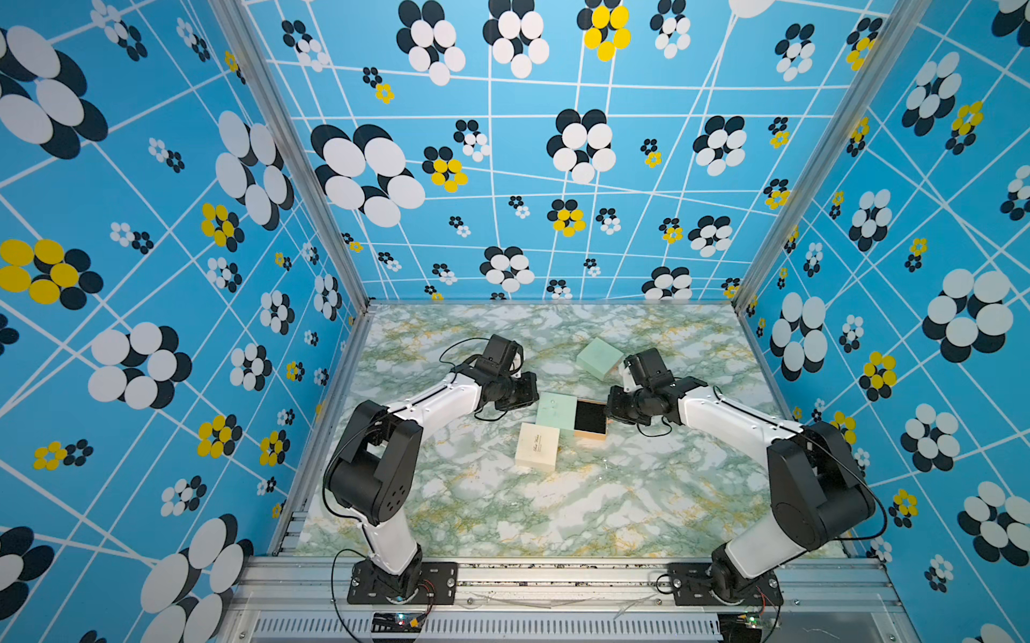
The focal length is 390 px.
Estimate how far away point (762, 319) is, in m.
1.169
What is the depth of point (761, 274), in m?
1.145
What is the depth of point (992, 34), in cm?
58.2
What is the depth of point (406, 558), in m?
0.638
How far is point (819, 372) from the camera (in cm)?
95.1
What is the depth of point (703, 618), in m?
0.722
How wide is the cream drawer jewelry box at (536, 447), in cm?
9.3
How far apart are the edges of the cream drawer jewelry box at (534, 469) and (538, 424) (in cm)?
10.2
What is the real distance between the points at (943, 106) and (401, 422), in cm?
100.1
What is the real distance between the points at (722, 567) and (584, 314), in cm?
71.9
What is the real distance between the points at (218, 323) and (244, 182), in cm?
28.4
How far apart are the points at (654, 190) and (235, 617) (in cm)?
126.1
